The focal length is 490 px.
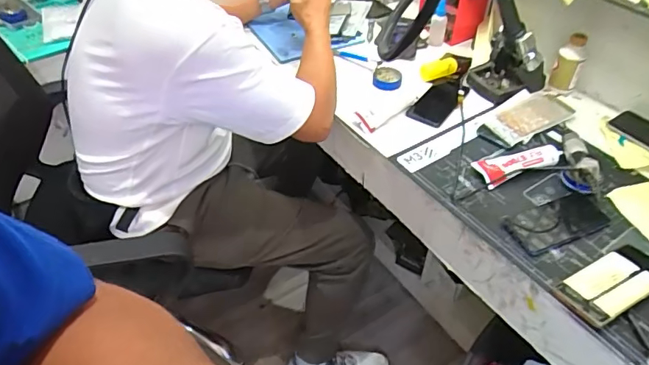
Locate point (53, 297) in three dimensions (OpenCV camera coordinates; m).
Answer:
(-0.130, 0.055, 0.236)

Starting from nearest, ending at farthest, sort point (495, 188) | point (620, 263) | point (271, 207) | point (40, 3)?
point (620, 263)
point (495, 188)
point (271, 207)
point (40, 3)

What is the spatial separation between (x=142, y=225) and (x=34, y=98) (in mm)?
407

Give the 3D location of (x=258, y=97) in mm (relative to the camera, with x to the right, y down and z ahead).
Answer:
(-108, -139, 809)

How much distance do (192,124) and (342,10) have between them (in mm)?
523

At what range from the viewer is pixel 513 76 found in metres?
1.00

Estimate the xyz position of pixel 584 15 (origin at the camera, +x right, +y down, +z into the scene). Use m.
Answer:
(0.468, -0.301, 0.888)

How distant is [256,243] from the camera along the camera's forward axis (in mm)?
1009

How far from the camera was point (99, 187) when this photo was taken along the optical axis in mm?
934

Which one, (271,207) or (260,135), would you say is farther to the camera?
(271,207)

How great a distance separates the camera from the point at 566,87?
0.98m

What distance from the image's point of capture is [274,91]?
813mm

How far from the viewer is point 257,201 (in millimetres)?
1016

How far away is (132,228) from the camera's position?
97.0 centimetres

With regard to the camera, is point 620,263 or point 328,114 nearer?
point 620,263

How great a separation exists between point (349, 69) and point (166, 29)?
46.4 cm

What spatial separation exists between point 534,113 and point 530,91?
0.11 m

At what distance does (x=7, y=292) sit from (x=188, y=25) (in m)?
0.59

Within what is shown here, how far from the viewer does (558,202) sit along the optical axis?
79.6 centimetres

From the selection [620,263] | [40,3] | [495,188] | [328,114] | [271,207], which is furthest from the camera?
[40,3]

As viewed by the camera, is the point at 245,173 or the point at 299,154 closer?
the point at 245,173

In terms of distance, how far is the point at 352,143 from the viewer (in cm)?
95.5

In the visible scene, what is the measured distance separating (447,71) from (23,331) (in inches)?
37.08
